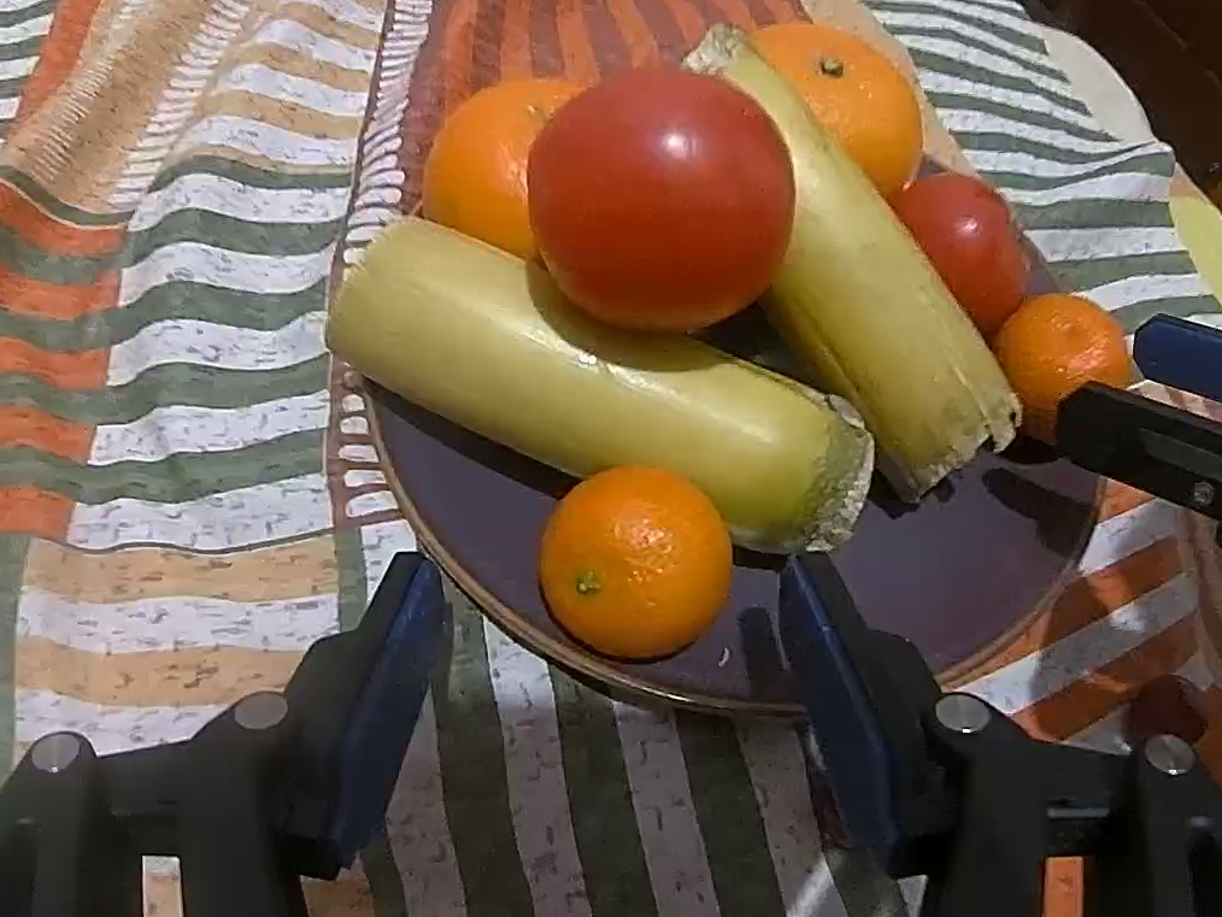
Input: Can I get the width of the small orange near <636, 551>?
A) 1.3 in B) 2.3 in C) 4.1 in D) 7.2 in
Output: A)
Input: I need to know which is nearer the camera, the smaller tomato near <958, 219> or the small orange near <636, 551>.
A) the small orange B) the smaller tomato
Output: A)
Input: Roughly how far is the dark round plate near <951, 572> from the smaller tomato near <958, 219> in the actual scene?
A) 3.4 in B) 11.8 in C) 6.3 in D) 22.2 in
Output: A)
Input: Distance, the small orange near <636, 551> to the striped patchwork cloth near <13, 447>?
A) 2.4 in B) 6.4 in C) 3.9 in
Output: B)
